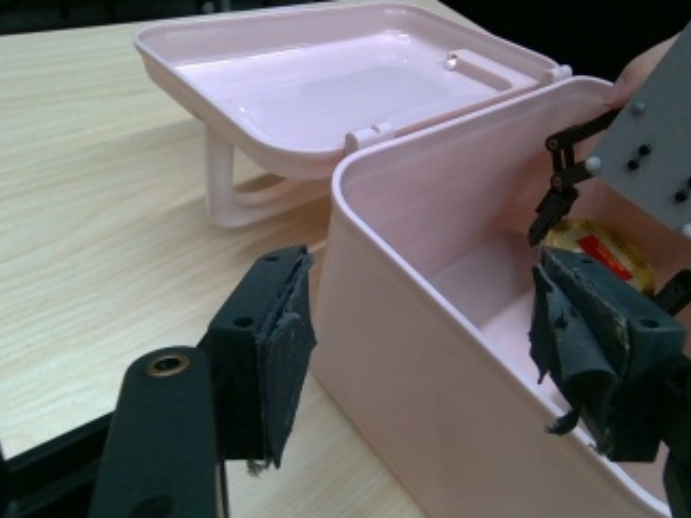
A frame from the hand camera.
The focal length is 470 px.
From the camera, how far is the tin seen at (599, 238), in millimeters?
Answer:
277 mm
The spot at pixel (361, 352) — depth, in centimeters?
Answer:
19.1 cm
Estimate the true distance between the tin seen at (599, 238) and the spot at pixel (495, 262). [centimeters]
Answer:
7.6 cm
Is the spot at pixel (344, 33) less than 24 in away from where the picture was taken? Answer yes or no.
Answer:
Yes
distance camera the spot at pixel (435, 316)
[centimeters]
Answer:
14.1 cm
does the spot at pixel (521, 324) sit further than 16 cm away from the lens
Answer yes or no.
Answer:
Yes
